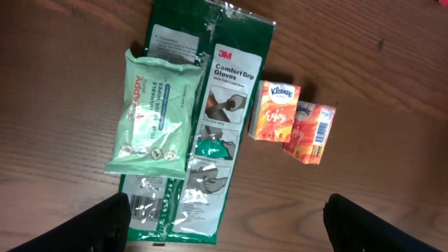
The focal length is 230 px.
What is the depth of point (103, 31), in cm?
23.2
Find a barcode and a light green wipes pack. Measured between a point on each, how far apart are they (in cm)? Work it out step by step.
Barcode: at (145, 205), depth ≈ 27.2 cm
Light green wipes pack: at (161, 85), depth ≈ 22.6 cm
Gap in the image plane ≈ 14.0 cm
Depth gap = 27.2 − 22.6 = 4.6 cm
Distance = √(gap in the image plane² + depth gap²) = √(14.0² + 4.6²) = 14.7 cm
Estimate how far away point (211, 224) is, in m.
0.302
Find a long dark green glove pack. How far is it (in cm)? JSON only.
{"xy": [204, 32], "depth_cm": 24.9}
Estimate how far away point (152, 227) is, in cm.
28.0
